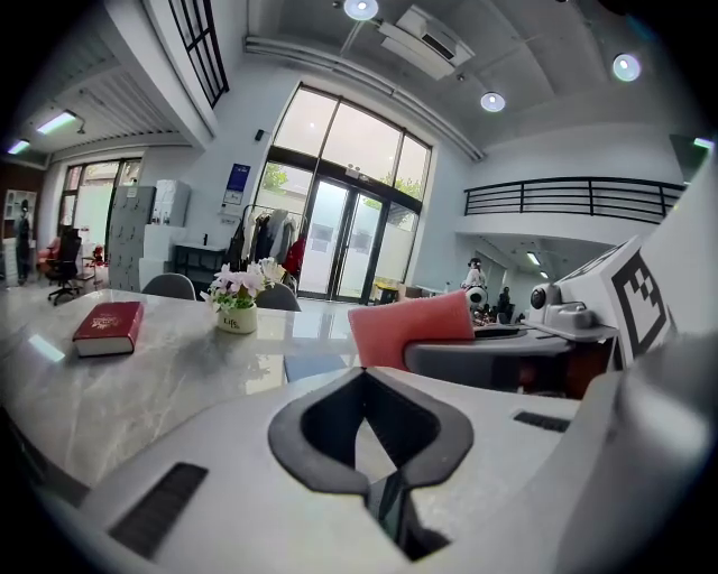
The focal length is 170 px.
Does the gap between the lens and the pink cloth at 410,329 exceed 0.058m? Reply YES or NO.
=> YES.
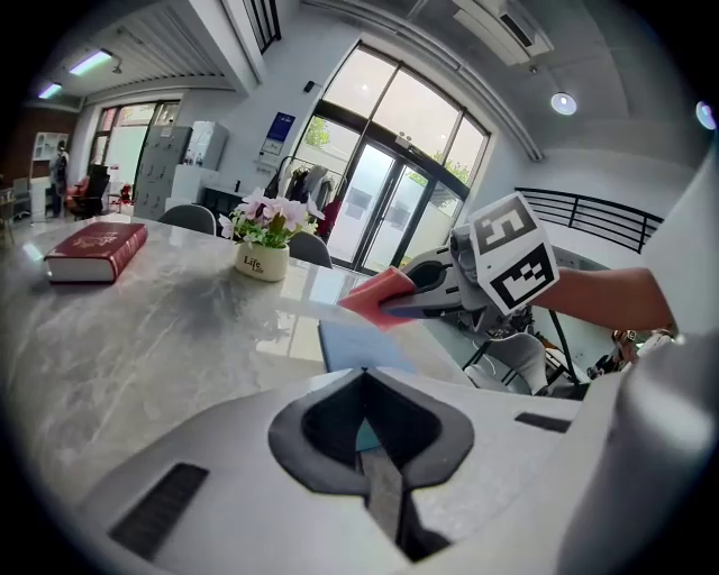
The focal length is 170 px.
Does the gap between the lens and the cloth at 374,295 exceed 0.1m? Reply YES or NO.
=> YES.
